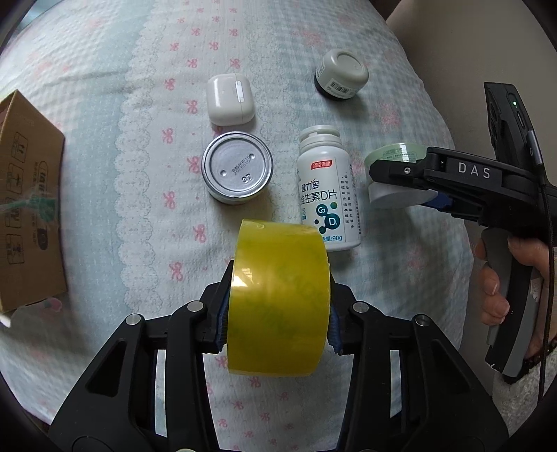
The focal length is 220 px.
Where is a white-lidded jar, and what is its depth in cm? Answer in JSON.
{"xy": [326, 179], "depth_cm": 16.4}
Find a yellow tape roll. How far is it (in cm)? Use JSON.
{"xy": [279, 308], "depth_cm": 7.5}
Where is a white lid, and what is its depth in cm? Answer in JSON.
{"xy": [383, 195], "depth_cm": 16.2}
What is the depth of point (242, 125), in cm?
19.0
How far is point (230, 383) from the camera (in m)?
0.15
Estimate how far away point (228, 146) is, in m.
0.15
